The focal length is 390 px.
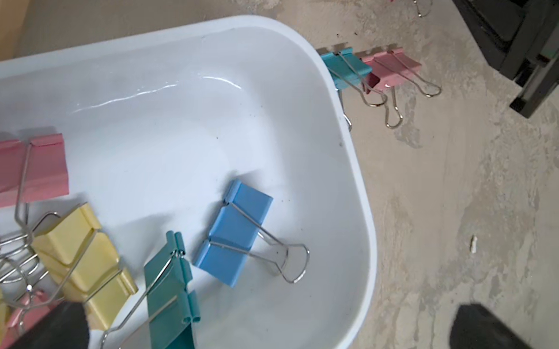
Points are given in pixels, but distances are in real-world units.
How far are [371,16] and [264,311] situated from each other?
22.0 centimetres

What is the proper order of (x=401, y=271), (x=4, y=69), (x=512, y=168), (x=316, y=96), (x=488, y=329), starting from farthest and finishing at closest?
1. (x=512, y=168)
2. (x=401, y=271)
3. (x=316, y=96)
4. (x=4, y=69)
5. (x=488, y=329)

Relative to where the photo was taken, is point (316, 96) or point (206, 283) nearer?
point (316, 96)

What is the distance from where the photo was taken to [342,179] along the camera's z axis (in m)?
0.218

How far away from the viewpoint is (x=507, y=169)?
15.92 inches

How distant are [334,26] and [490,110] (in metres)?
0.207

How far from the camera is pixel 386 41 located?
12.22 inches

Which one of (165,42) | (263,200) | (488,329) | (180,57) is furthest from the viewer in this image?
(263,200)

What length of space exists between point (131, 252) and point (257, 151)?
0.089 m

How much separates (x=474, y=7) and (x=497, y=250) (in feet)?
0.791

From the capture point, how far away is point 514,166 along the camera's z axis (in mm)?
409

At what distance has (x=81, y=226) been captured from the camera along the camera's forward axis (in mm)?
190

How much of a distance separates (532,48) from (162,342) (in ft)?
0.769

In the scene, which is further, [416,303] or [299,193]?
[416,303]

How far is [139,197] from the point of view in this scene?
0.212m

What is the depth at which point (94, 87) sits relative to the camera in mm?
179

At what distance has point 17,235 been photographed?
7.25 inches

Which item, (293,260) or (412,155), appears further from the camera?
(412,155)

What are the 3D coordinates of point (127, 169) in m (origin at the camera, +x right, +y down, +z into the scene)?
(-0.081, -0.004, 0.208)

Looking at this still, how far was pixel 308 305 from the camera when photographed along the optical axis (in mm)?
232

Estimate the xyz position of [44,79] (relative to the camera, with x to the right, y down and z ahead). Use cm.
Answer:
(-9.1, -3.5, 14.4)

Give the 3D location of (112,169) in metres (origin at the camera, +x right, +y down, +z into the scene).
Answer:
(-0.088, -0.004, 0.203)

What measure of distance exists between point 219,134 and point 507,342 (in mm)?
177
